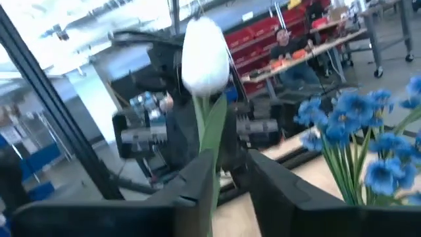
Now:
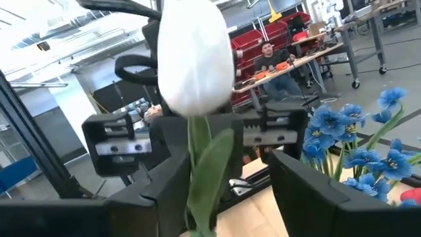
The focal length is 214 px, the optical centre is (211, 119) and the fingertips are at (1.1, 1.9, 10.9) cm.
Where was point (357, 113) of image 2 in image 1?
[386, 97]
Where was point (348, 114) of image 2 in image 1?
[377, 98]
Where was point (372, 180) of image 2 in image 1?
[399, 163]
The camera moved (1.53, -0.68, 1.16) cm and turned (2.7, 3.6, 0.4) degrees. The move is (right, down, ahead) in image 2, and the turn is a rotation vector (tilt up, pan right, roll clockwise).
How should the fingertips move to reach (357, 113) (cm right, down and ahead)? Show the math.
In image 1: (386, 97)
Lens distortion: small
With the camera's turn undone = (386, 97) rotated by (-2.7, -3.6, -0.4) degrees = (364, 107)
Disparity in x = 364 - 357 = 7 px, too small to triangulate
Depth by eye ≈ 23.9 cm
Right of the camera = (x - centre x) * depth / focal length = (357 - 211) * 23.9 / 214 = 16.3 cm
Down from the camera = (y - centre y) * depth / focal length = (113 - 119) * 23.9 / 214 = -0.7 cm
Offset = (right, down, depth) - fingertips = (16.3, -0.7, 23.9) - (1.1, 1.9, 10.9) = (15.2, -2.6, 13.0) cm
Is that point where the fingertips would close? no
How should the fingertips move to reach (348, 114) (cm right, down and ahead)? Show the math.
In image 1: (377, 98)
Lens distortion: small
With the camera's turn undone = (377, 98) rotated by (-2.7, -3.6, -0.4) degrees = (356, 108)
Disparity in x = 356 - 348 = 8 px, too small to triangulate
Depth by eye ≈ 23.8 cm
Right of the camera ≈ 15.4 cm
Down from the camera ≈ -0.6 cm
Offset = (right, down, depth) - fingertips = (15.4, -0.6, 23.8) - (1.1, 1.9, 10.9) = (14.3, -2.5, 12.9) cm
Is that point where the fingertips would close? no
